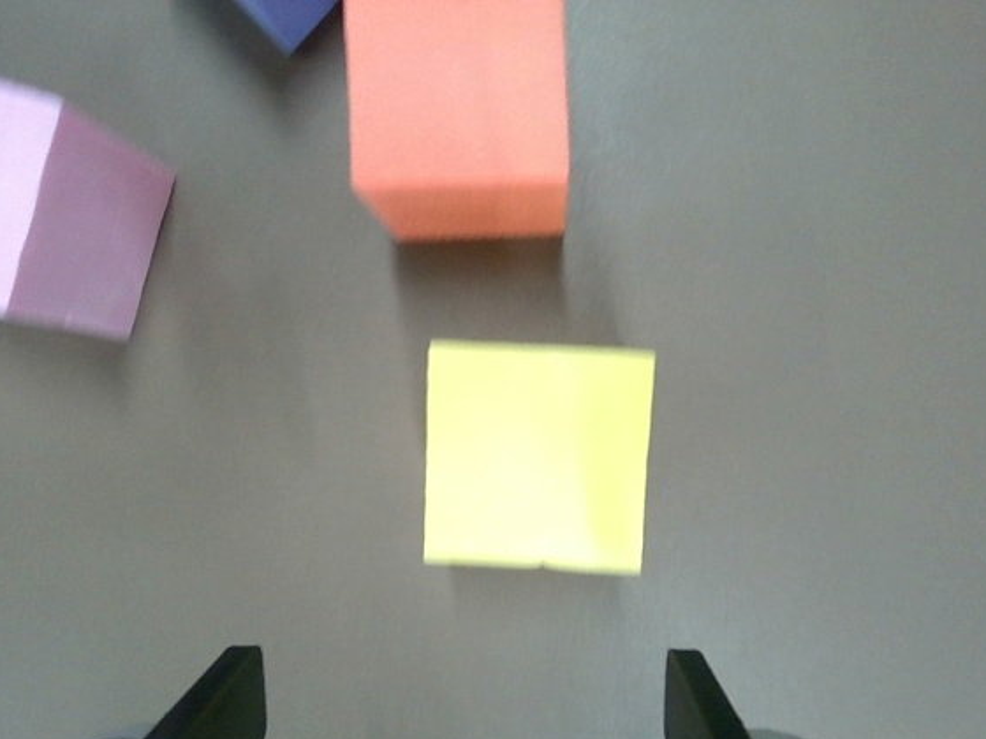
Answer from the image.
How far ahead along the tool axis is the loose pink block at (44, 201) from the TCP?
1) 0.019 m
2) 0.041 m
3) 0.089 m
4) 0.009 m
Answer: 2
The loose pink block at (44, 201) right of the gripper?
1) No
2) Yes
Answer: 1
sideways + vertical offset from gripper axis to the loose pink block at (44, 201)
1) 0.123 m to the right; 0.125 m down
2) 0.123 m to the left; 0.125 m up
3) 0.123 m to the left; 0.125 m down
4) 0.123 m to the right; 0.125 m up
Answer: 2
